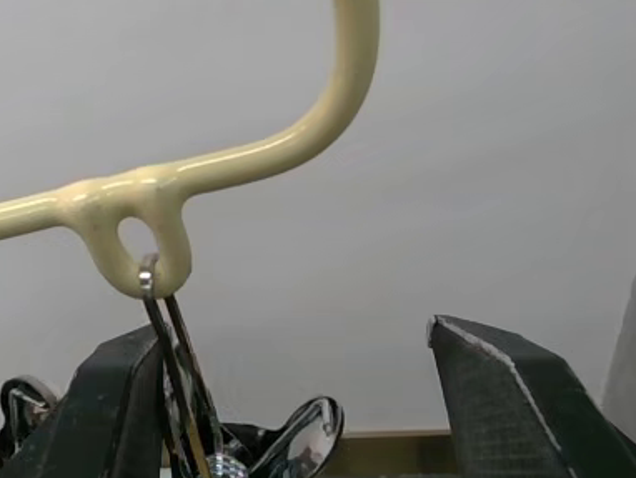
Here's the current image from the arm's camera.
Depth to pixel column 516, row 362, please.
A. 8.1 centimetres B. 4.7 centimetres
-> A. 8.1 centimetres
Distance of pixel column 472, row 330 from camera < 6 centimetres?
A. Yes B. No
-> B. No
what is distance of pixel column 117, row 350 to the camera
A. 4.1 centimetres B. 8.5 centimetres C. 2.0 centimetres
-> B. 8.5 centimetres
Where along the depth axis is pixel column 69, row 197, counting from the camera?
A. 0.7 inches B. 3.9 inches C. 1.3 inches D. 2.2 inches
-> B. 3.9 inches
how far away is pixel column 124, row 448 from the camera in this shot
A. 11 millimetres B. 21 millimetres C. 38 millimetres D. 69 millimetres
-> D. 69 millimetres
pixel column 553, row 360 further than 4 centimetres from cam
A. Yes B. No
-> A. Yes
